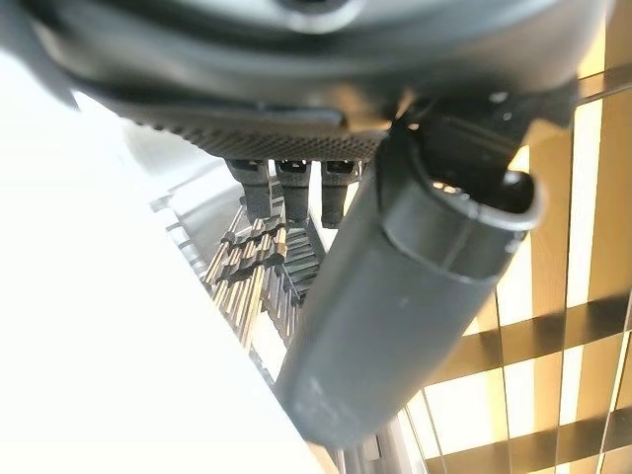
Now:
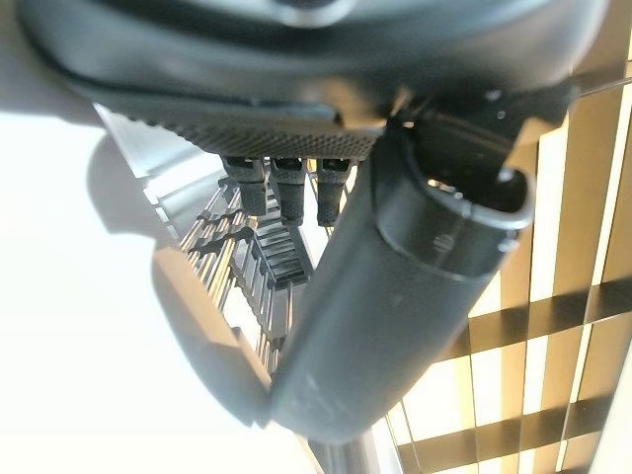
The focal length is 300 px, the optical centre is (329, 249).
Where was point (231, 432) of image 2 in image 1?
out of view
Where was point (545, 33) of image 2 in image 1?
on the gripper
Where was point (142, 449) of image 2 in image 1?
out of view
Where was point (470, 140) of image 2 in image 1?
on the gripper
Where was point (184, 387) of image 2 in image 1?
out of view
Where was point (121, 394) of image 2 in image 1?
out of view
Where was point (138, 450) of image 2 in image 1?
out of view
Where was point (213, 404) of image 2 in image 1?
out of view
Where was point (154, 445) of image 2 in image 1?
out of view
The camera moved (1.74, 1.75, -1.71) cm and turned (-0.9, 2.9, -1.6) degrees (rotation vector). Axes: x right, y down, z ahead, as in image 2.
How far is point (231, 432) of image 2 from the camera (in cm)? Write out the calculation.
In image 1: out of view, so can't triangulate
Depth ≈ 9.4 cm
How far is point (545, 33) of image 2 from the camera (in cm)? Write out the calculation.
In image 1: it moves with the camera, so can't triangulate
Depth ≈ 4.2 cm
